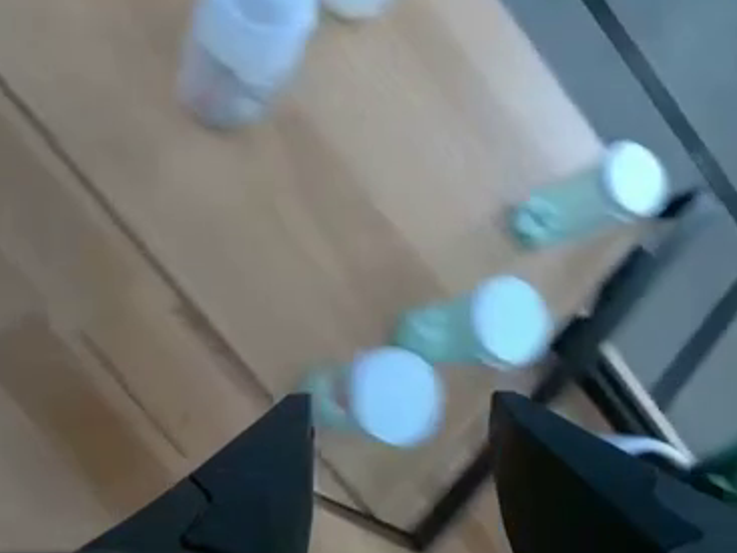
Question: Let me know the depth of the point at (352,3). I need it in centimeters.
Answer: ~25.7 cm

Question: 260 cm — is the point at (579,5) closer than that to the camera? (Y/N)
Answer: Y

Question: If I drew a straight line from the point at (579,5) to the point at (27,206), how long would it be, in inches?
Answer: ~69.3 in

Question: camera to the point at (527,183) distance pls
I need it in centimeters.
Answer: ~29.1 cm

